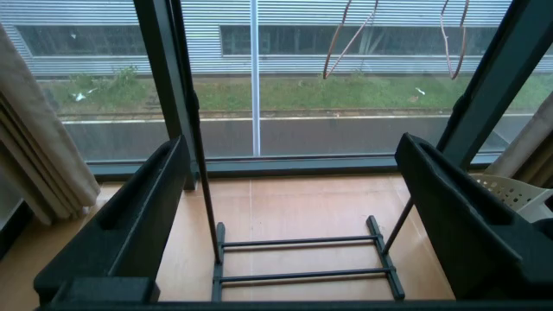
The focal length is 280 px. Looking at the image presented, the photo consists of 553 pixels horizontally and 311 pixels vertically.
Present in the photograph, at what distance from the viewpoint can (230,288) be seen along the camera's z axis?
1.088m

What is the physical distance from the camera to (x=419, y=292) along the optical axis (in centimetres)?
109.4
